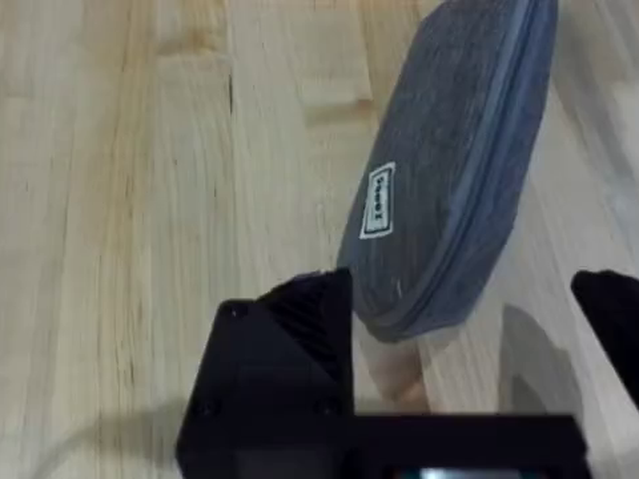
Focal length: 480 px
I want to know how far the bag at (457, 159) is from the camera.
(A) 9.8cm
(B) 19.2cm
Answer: (B) 19.2cm
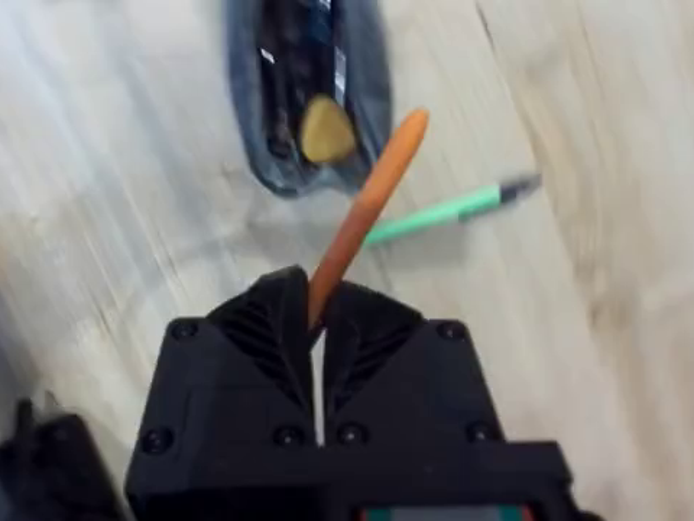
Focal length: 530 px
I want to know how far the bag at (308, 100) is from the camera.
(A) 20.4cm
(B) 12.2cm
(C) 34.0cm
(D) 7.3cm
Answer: (C) 34.0cm
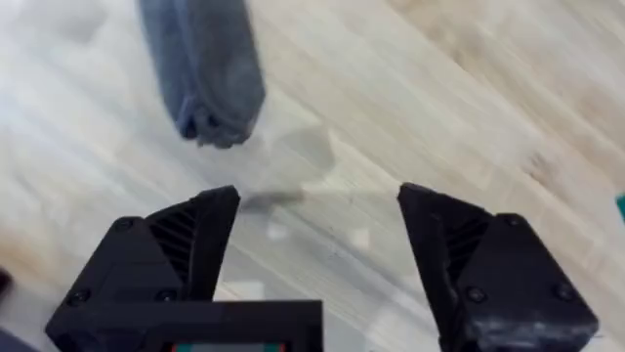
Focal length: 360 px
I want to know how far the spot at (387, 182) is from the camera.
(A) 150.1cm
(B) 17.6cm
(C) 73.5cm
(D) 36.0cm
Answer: (D) 36.0cm
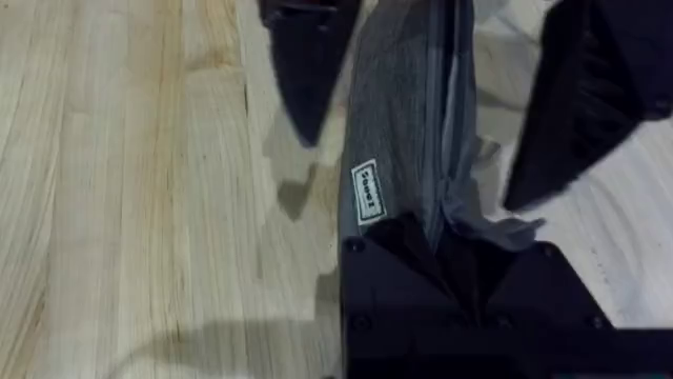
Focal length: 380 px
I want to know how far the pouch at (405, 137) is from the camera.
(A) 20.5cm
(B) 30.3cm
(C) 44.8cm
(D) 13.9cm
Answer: (A) 20.5cm
